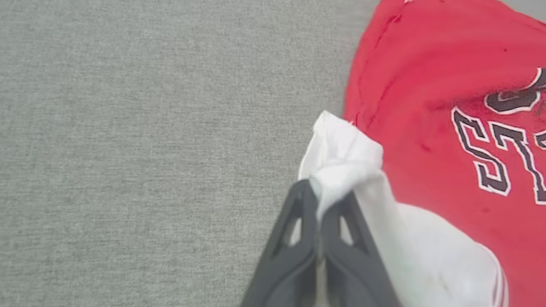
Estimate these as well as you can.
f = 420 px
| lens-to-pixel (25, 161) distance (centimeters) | 23.4 |
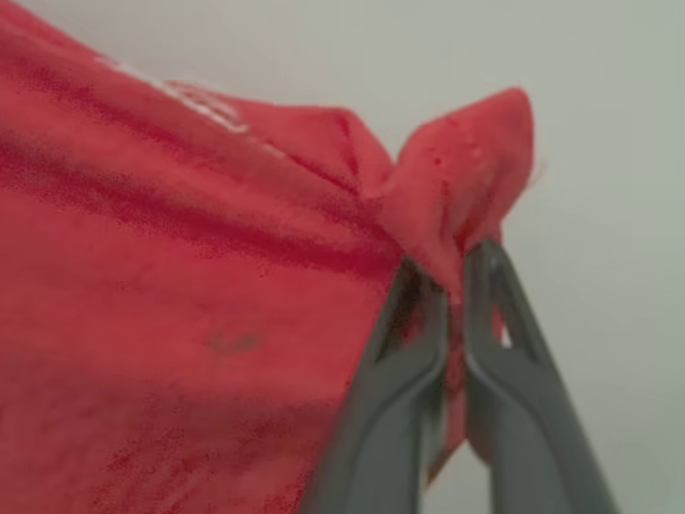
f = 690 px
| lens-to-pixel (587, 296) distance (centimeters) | 24.1 |
